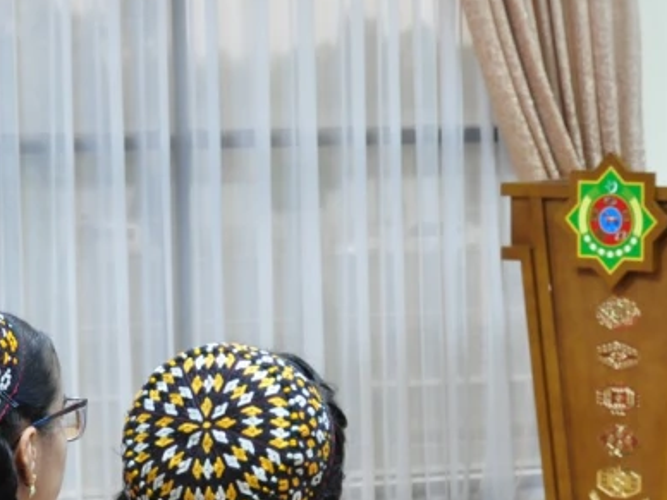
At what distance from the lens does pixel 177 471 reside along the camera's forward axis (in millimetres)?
1417

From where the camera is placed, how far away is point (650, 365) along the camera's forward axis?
5.32 metres

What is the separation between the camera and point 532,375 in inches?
236

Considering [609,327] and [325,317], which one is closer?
[609,327]

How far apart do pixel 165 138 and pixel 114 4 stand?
0.47 m

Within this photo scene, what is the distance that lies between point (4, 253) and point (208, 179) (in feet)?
2.39

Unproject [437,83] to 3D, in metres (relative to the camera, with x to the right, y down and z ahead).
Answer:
(0.36, -0.58, 6.47)

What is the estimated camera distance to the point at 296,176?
20.8ft

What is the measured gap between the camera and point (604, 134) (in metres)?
6.46

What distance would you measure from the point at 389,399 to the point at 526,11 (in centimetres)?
141

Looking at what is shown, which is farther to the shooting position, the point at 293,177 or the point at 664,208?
the point at 293,177

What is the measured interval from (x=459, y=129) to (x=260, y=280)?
0.88 m

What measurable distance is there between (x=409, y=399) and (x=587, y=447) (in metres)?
1.10

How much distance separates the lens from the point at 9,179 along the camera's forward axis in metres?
6.00

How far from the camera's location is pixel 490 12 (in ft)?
20.7

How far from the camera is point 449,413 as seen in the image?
21.3 ft

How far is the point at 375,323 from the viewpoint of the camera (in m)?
6.44

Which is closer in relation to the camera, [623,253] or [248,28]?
[623,253]

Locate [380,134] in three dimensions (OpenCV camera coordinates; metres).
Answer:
(0.16, -0.39, 6.38)

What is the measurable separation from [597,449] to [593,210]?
2.31ft

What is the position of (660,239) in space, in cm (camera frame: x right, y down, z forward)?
(92, -3, 526)
